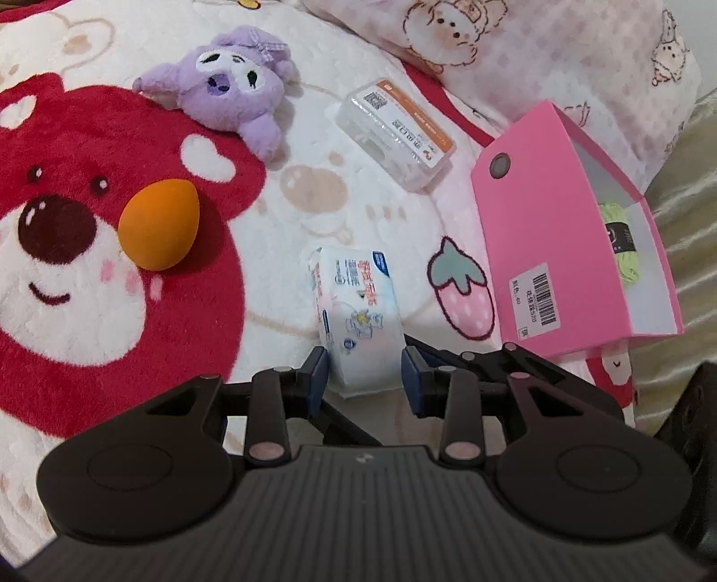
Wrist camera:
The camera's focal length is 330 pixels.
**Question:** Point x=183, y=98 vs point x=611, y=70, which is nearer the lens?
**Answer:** point x=183, y=98

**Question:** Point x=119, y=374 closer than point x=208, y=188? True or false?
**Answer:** true

